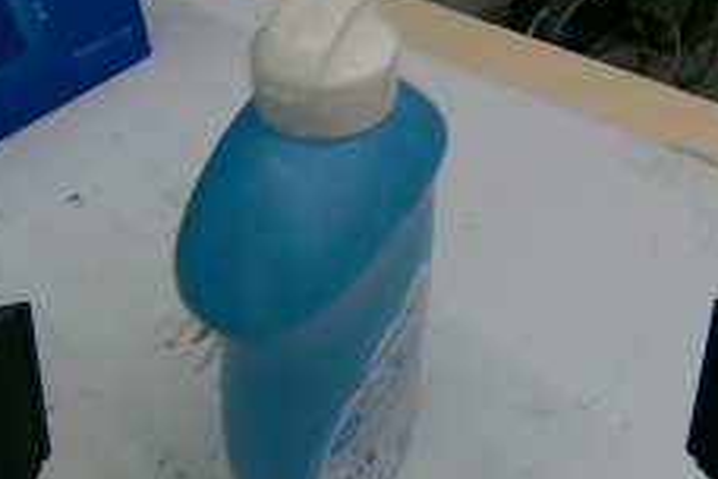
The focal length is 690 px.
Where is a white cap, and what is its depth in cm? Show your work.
Pixel: (329, 42)
Edges: (253, 50), (398, 50)
Size in pixels = 398 − 253 = 145 px
Physical size ≈ 3.1 cm
Distance = focal length × physical size / size in pixels = 690 × 3.1 / 145 = 14.8 cm
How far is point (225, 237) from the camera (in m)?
0.15
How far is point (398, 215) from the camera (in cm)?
16.2
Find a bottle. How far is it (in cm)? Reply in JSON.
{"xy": [303, 237], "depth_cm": 15.1}
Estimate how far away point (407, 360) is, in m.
0.23
